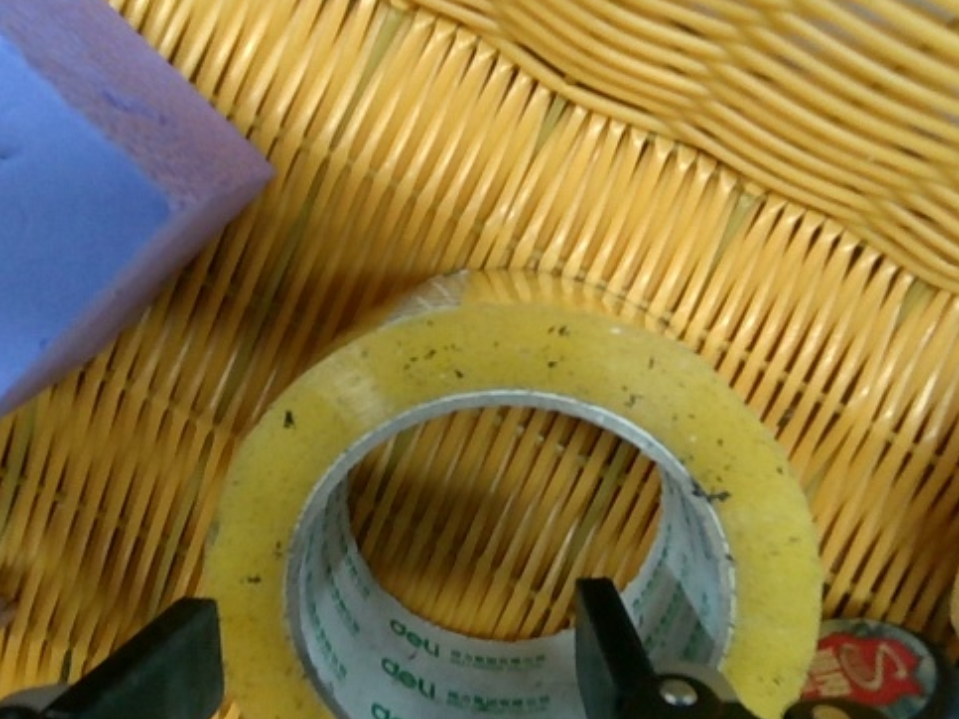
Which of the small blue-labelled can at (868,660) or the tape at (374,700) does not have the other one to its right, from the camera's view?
the small blue-labelled can
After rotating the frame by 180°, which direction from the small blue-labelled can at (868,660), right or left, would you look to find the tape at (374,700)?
right
